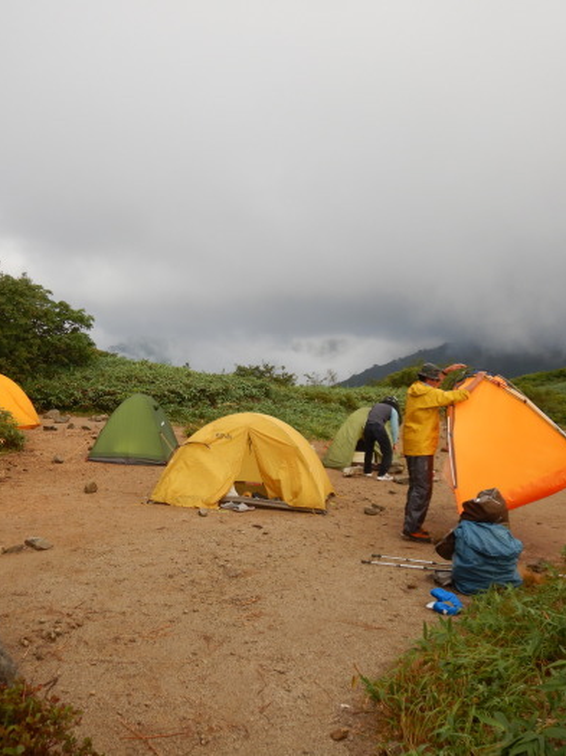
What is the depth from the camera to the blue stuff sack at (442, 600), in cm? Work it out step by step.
Edges: (429, 593), (463, 606)
True size across the view ~ 31.0 cm
Size in the image = sqrt((463 - 429)**2 + (606 - 593)**2) = 36 px
Focal length ~ 530 px
Depth = focal length * true size / size in the image = 530 * 31.0 / 36 = 456.4 cm
